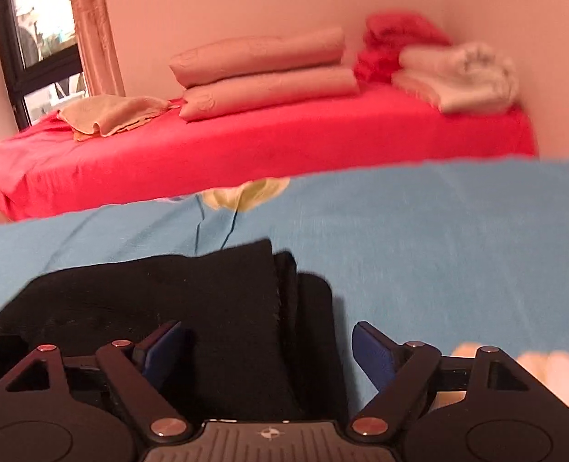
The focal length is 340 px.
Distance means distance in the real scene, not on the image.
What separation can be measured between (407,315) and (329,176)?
0.682ft

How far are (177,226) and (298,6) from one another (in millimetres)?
1203

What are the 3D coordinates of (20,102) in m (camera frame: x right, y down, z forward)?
(-1.583, -0.804, 1.523)

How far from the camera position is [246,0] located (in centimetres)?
112.7

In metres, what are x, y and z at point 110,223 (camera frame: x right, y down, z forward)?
(-0.199, -0.010, 0.359)

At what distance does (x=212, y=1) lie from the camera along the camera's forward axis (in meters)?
1.13

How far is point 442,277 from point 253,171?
61.3cm

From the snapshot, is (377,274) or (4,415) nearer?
(4,415)

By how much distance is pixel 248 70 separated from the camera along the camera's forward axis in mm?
826

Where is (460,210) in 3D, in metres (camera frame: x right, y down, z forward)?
(0.152, -0.019, 0.270)

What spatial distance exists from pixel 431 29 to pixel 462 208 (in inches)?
40.97

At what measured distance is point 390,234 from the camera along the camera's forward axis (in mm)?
257

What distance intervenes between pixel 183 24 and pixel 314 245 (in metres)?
1.33

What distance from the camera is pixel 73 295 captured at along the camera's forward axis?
16.8cm

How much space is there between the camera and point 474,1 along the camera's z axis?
869 millimetres

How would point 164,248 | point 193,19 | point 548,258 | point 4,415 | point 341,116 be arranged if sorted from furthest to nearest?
point 193,19
point 341,116
point 164,248
point 548,258
point 4,415

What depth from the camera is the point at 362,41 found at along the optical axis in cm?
117.8

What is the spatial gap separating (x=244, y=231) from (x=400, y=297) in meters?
0.15

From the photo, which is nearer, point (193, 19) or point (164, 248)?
point (164, 248)

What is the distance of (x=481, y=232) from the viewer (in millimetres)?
239

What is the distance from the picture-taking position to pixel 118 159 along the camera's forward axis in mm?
779

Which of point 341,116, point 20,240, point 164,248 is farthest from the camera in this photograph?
point 341,116

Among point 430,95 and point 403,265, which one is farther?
point 430,95
